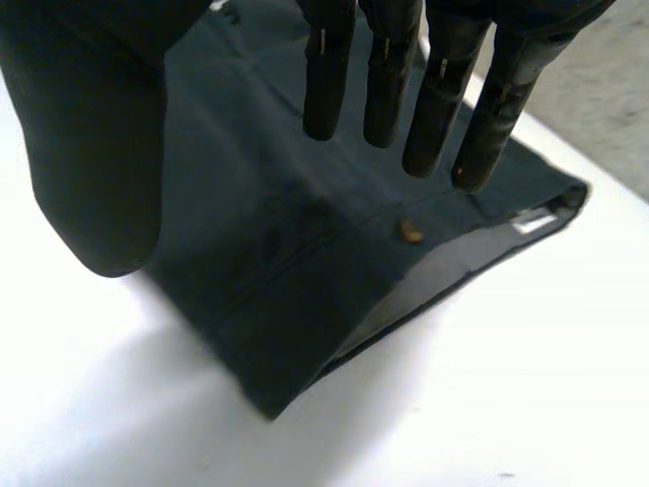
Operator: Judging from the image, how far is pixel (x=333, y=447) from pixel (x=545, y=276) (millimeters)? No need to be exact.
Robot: 226
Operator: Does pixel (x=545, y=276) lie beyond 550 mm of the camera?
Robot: no
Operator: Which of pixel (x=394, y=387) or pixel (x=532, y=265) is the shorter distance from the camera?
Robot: pixel (x=394, y=387)
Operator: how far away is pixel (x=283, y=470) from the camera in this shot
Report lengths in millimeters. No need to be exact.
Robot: 147
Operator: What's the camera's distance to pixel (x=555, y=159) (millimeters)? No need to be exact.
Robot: 548
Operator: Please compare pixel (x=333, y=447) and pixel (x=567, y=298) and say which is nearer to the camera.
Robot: pixel (x=333, y=447)
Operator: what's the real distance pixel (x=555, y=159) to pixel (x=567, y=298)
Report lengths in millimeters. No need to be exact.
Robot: 329
